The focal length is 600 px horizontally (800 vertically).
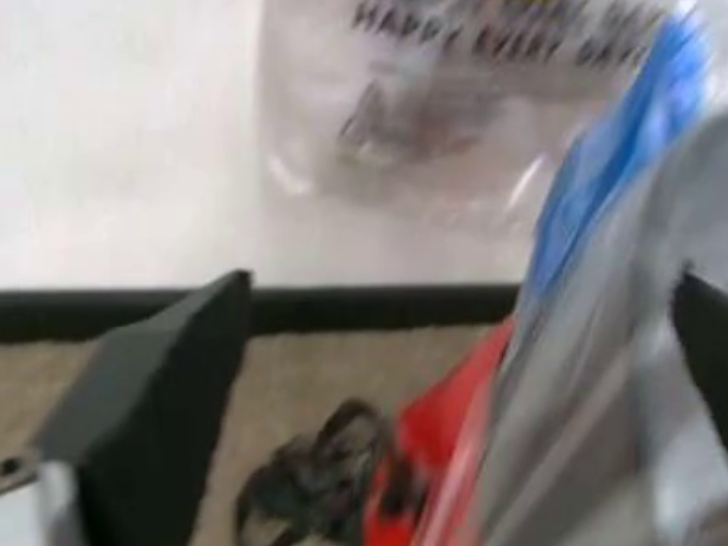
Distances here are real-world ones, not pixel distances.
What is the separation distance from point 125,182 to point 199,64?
0.10m

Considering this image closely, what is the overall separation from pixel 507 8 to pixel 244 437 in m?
0.36

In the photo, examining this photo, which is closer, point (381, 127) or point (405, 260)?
point (381, 127)

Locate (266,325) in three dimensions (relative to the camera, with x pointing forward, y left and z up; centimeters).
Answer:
(61.2, 9.5, -4.0)

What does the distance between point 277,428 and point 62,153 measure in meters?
0.25

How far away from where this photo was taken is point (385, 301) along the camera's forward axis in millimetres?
637

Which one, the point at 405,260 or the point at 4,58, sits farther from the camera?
the point at 405,260

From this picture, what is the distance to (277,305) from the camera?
0.60 metres

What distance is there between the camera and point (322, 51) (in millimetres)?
406

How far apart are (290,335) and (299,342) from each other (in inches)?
0.44

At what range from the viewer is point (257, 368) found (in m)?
0.60

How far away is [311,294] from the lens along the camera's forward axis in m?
0.60

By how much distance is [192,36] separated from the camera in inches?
16.72

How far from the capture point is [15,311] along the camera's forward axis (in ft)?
1.77

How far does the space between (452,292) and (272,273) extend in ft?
0.66

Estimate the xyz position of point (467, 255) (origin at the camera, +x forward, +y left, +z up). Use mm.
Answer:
(625, -110, 14)

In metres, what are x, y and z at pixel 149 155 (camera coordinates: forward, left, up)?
(0.473, 0.161, 0.067)

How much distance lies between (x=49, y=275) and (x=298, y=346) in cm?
22.8

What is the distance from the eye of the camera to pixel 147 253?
1.744 ft

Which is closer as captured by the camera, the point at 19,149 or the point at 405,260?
the point at 19,149

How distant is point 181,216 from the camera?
515 mm
